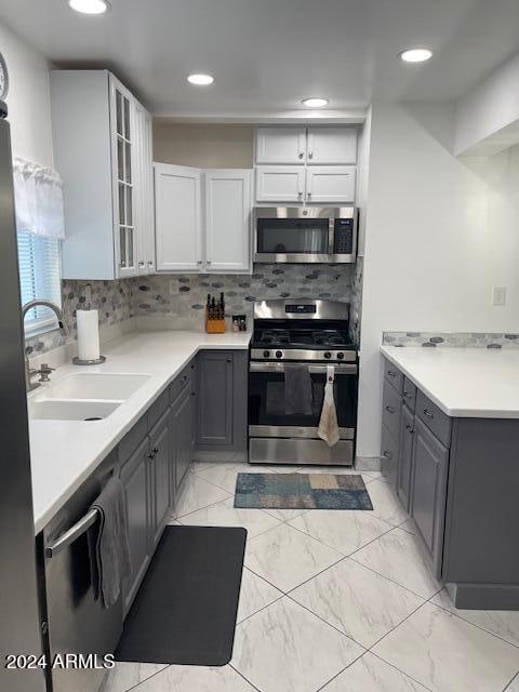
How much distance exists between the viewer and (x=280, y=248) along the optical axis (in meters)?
3.63

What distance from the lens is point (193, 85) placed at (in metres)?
2.96

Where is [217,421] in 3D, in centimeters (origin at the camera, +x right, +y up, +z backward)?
(-29, -53, -363)

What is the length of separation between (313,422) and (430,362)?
1.01 m

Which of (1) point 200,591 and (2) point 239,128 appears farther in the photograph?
(2) point 239,128

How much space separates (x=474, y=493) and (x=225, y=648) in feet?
3.84

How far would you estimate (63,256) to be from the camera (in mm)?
2738

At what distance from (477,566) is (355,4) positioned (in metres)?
2.30

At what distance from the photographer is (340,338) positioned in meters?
3.83

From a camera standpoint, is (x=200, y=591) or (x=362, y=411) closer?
(x=200, y=591)

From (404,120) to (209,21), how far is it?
1593 mm

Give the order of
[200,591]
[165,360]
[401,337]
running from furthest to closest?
[401,337] → [165,360] → [200,591]

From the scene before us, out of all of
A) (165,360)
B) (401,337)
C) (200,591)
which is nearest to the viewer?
(200,591)

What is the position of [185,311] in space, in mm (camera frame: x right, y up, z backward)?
(-597, 275, -4152)

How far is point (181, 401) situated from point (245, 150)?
207 centimetres

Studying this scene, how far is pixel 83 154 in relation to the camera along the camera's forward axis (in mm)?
2652

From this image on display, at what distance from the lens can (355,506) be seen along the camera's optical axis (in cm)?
308

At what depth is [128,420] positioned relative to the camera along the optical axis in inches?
73.2

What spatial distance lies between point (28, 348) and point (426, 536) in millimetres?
2064

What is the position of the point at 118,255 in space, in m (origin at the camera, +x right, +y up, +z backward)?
(-0.76, 0.49, -2.79)

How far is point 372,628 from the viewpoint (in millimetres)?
2066

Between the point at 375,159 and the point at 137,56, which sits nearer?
the point at 137,56

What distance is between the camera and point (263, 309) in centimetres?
409
